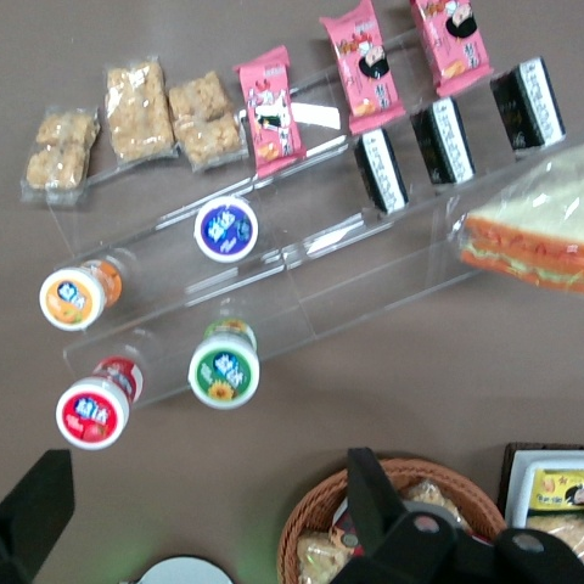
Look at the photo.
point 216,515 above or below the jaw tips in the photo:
below
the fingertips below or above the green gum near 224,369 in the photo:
below
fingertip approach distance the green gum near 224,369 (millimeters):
206
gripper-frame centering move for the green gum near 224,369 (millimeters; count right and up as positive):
[-6, -32]
